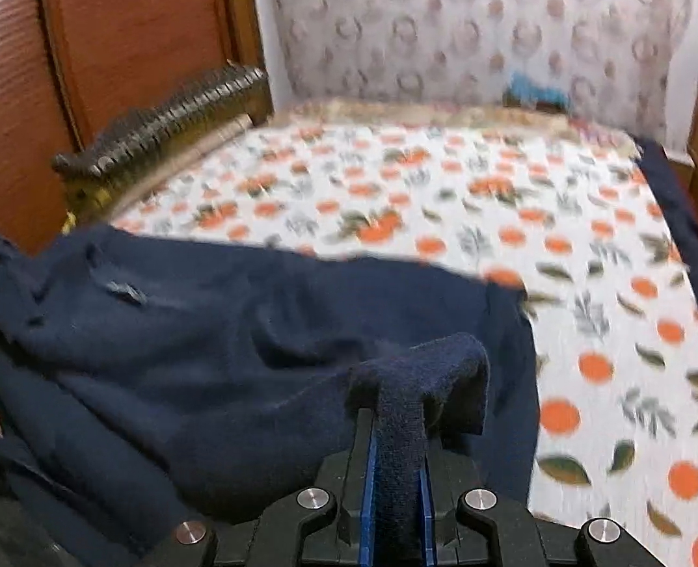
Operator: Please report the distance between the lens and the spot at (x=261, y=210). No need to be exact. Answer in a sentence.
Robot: The spot at (x=261, y=210) is at a depth of 34 cm.
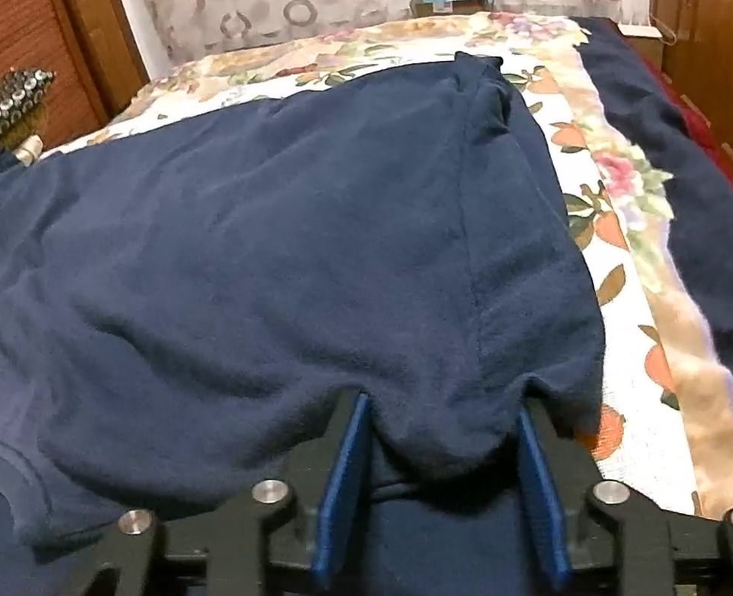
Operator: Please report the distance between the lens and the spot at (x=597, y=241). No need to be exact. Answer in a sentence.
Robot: The spot at (x=597, y=241) is at a depth of 18 cm.
